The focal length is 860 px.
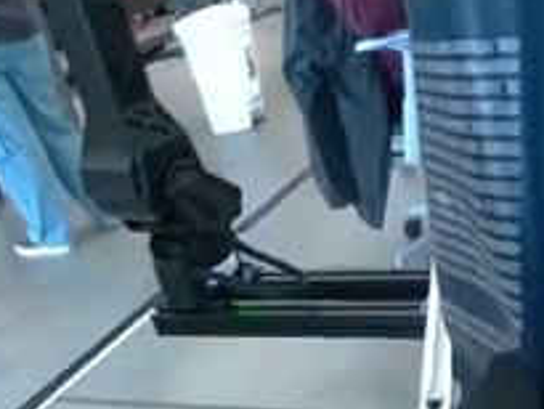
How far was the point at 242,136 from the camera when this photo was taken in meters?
4.380

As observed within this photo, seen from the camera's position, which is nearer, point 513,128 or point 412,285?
point 513,128

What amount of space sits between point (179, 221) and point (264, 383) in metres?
1.657

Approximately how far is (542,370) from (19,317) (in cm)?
317.1

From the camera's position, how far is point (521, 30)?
0.309 feet

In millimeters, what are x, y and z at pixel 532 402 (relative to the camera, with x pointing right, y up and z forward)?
(27, -21, 86)

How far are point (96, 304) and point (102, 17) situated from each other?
2553mm

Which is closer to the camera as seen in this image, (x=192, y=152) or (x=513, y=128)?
(x=513, y=128)

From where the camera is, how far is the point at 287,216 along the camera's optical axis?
325.5 cm

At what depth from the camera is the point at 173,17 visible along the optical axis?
4.903m

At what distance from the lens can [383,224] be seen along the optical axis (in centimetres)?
265.0

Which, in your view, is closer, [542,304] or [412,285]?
[542,304]

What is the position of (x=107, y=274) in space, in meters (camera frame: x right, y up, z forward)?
(-0.568, -0.259, 3.321)

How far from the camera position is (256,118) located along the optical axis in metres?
4.408

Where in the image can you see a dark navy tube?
(500, 67)

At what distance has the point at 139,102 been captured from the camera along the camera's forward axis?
0.623m

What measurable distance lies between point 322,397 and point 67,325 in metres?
1.127

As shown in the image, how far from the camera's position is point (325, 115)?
2462 mm
